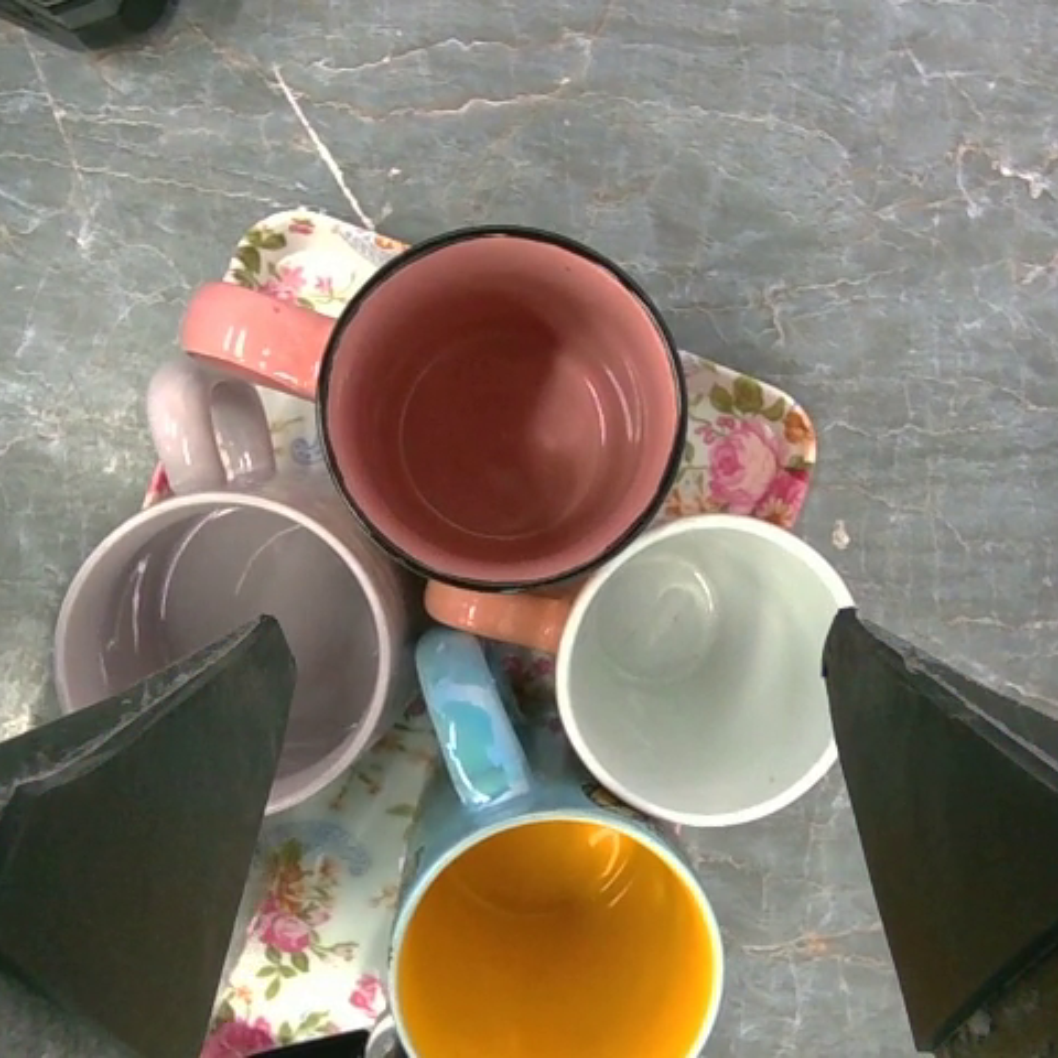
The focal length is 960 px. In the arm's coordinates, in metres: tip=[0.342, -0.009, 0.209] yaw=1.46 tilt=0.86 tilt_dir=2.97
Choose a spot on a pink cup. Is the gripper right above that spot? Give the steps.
Pink cup: at (490, 375)
Where the gripper would land: (536, 594)
Offset right in the image ≈ -0.011 m
Offset up in the image ≈ 0.067 m
Image right, in the arm's axes = (cos(yaw), sin(yaw)) = (cos(1.46), sin(1.46)) = (0.111, 0.994)
Image up, in the arm's axes = (-sin(yaw), cos(yaw)) = (-0.994, 0.111)
Move = offset right × image right + offset up × image up = -0.011 × (0.111, 0.994) + 0.067 × (-0.994, 0.111) = (-0.068, -0.003) m
New position = tip + move = (0.342, -0.009) + (-0.068, -0.003) = (0.274, -0.012) m
Distance to move = √((-0.068)² + (-0.003)²) = 0.068 m
Lined up (within 0.02 m)? 0.068 ≥ 0.02, so no
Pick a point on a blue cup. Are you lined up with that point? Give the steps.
Blue cup: at (554, 937)
Where the gripper would land: (536, 594)
Offset right in the image ≈ 0.009 m
Offset up in the image ≈ -0.125 m
Image right, in the arm's axes = (cos(yaw), sin(yaw)) = (cos(1.46), sin(1.46)) = (0.111, 0.994)
Image up, in the arm's axes = (-sin(yaw), cos(yaw)) = (-0.994, 0.111)
Move = offset right × image right + offset up × image up = 0.009 × (0.111, 0.994) + (-0.125) × (-0.994, 0.111) = (0.125, -0.005) m
New position = tip + move = (0.342, -0.009) + (0.125, -0.005) = (0.467, -0.014) m
Distance to move = √(0.125² + (-0.005)²) = 0.125 m
Lined up (within 0.02 m)? 0.125 ≥ 0.02, so no
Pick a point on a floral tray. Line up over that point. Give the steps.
Floral tray: at (300, 992)
Where the gripper would land: (536, 594)
Offset right in the image ≈ -0.083 m
Offset up in the image ≈ -0.158 m
Image right, in the arm's axes = (cos(yaw), sin(yaw)) = (cos(1.46), sin(1.46)) = (0.111, 0.994)
Image up, in the arm's axes = (-sin(yaw), cos(yaw)) = (-0.994, 0.111)
Move = offset right × image right + offset up × image up = -0.083 × (0.111, 0.994) + (-0.158) × (-0.994, 0.111) = (0.148, -0.100) m
New position = tip + move = (0.342, -0.009) + (0.148, -0.100) = (0.490, -0.109) m
Distance to move = √(0.148² + (-0.100)²) = 0.179 m
Lined up to begin with (within 0.02 m)? 0.179 ≥ 0.02, so no
